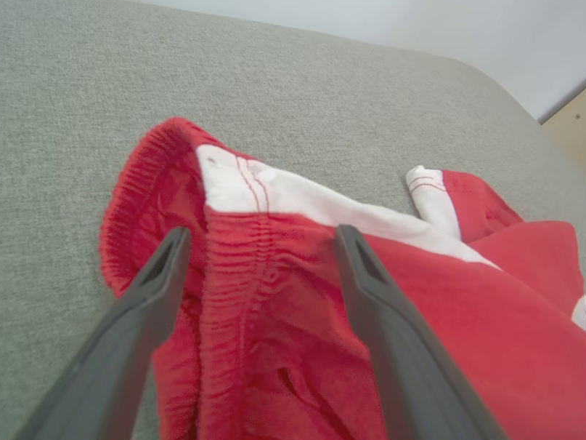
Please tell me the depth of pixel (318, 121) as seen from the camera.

Around 25.9 centimeters.

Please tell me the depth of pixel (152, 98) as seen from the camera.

Around 19.6 centimeters.

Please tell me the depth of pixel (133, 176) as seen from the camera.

Around 13.1 centimeters.

